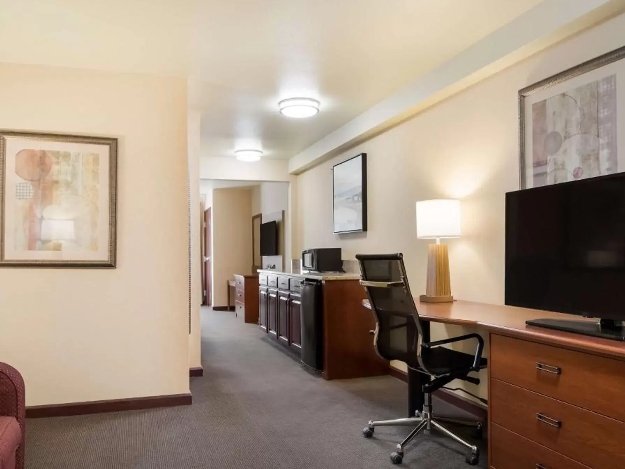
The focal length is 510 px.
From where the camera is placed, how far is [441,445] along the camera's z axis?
2.92 m

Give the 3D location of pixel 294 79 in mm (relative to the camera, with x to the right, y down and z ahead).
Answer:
(-149, -1173, 3928)

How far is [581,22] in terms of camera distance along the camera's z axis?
2649mm

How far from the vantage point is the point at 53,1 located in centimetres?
260

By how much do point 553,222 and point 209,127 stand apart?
3.83 m

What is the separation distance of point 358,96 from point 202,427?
115 inches

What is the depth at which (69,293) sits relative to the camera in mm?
3435

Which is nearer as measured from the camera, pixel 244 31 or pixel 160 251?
pixel 244 31

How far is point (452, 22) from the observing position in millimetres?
3030

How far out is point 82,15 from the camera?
277 centimetres

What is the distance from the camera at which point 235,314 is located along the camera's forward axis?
31.2ft

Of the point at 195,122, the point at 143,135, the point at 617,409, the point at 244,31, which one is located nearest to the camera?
the point at 617,409

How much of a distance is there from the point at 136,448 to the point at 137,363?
84 centimetres

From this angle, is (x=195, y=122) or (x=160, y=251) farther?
(x=195, y=122)

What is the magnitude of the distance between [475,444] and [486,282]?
1.06 meters

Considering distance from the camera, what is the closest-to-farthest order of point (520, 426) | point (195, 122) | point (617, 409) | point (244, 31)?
point (617, 409) < point (520, 426) < point (244, 31) < point (195, 122)

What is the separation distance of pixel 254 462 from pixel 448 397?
1.71 m

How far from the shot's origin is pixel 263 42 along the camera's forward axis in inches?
127

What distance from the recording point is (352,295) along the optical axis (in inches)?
180

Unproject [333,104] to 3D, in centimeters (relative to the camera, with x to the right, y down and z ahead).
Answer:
(17, -115, 462)

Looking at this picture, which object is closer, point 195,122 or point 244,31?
point 244,31

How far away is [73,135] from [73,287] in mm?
1054

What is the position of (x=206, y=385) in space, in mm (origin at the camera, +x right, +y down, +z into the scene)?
(-925, 1306, 4282)
